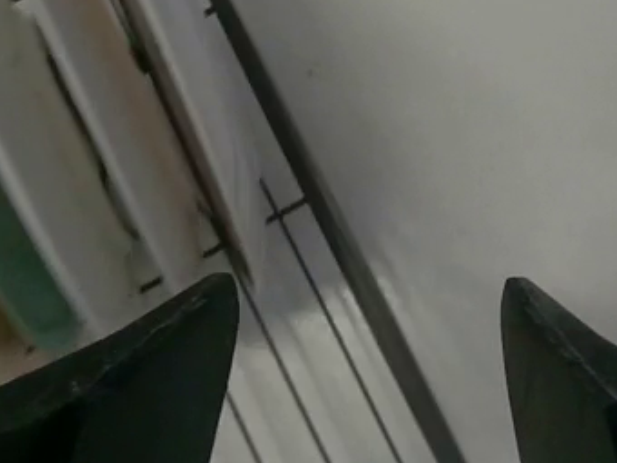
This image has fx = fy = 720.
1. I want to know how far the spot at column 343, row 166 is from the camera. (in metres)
0.357
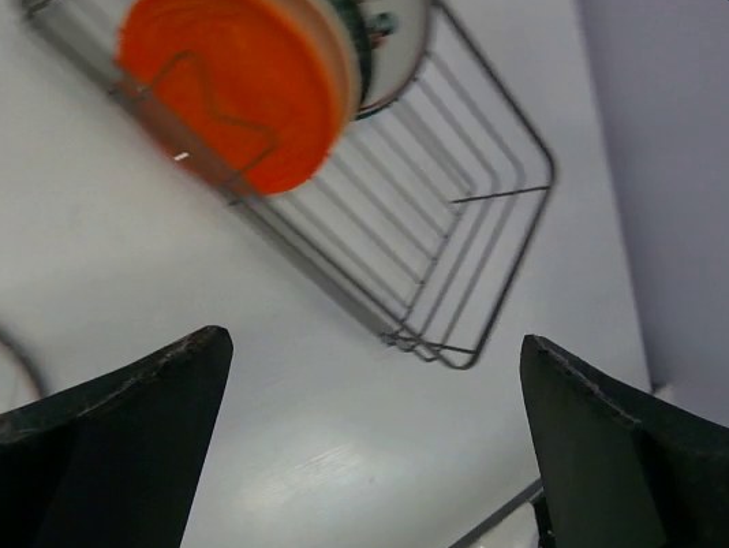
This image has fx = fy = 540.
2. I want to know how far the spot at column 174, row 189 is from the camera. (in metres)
0.416
